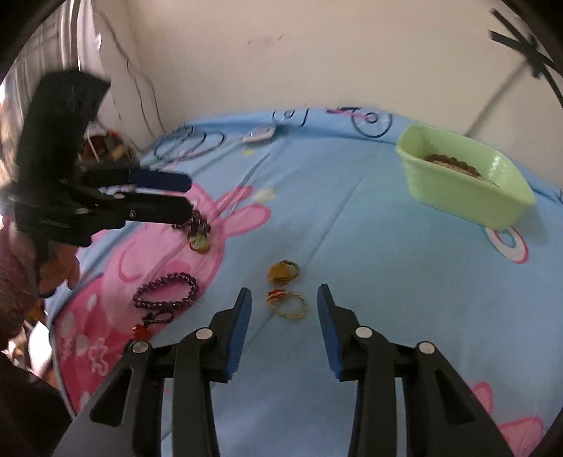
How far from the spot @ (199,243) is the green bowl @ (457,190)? 28.2 centimetres
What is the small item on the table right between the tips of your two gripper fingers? It looks like a gold-coloured ring with a small reddish stone or bead.
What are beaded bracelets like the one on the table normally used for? Wearing on the wrist as jewellery
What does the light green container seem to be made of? It seems to be made of plastic.
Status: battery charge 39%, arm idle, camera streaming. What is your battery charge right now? My battery charge is 39%.
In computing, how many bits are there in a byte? Eight bits
